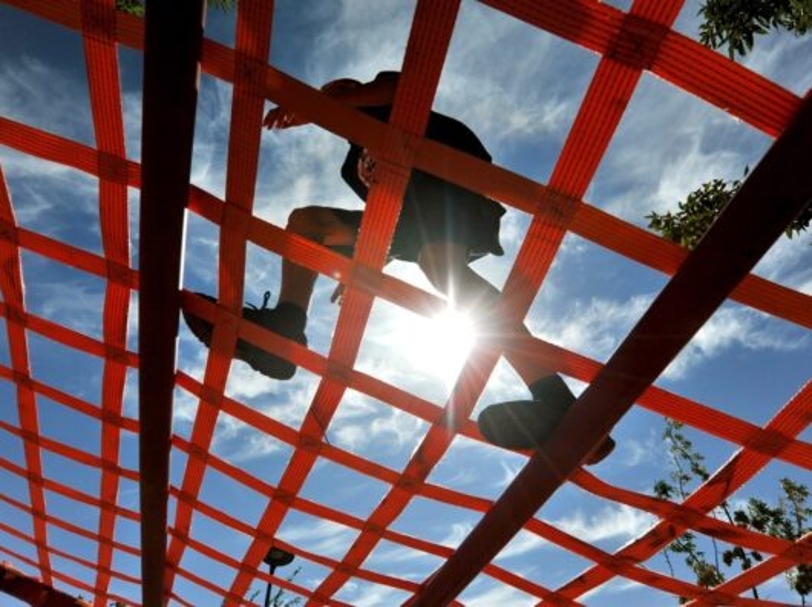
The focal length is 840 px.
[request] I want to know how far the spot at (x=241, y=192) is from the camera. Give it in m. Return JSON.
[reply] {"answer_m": 1.68}
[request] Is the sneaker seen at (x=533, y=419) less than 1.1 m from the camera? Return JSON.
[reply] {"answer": false}
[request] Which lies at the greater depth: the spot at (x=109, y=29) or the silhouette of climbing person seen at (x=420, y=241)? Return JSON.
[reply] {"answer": "silhouette of climbing person seen at (x=420, y=241)"}
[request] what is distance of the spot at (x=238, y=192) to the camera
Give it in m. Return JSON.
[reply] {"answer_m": 1.68}
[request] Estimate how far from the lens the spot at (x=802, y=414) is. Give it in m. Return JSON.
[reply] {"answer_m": 1.88}
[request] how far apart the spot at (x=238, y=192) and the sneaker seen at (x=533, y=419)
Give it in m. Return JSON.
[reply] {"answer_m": 0.73}
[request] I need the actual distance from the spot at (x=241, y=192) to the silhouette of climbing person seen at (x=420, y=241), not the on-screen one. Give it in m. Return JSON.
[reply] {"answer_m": 0.40}
